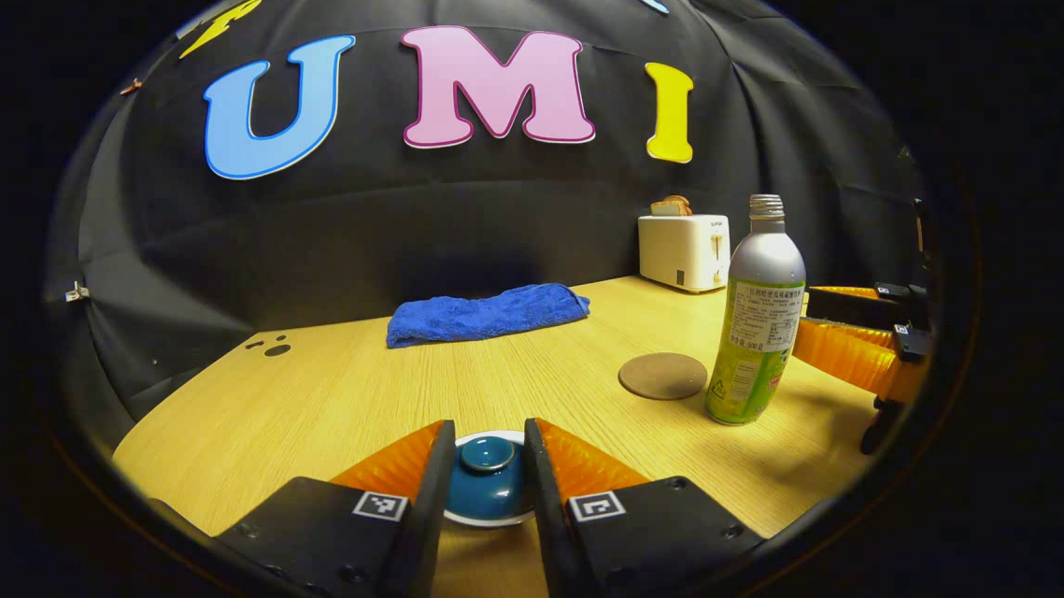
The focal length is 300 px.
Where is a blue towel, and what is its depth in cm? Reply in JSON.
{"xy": [443, 319], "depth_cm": 48.5}
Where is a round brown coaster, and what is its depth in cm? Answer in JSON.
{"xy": [659, 375], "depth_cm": 25.2}
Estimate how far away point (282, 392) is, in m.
0.296
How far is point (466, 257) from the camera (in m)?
0.557
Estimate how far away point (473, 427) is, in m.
0.231
